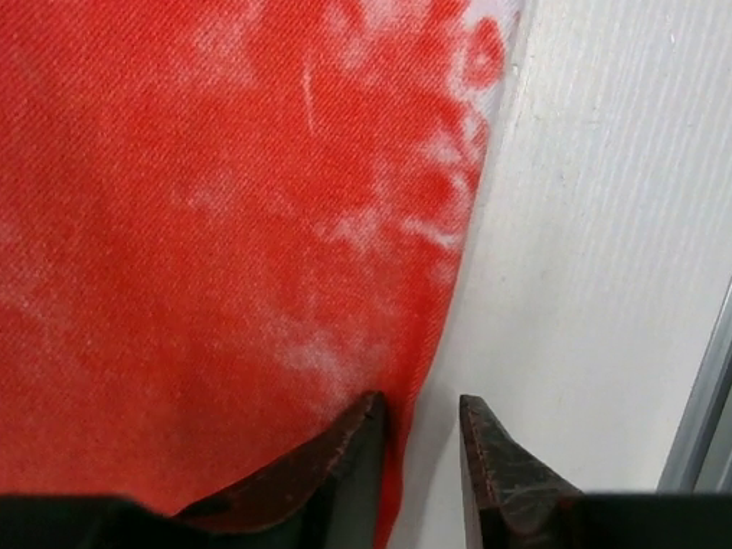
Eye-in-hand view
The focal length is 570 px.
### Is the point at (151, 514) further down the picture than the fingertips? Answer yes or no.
Yes

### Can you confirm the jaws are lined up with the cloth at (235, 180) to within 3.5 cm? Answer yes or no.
No

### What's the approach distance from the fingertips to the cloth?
2.9 cm

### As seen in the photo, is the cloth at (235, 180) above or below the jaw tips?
Above

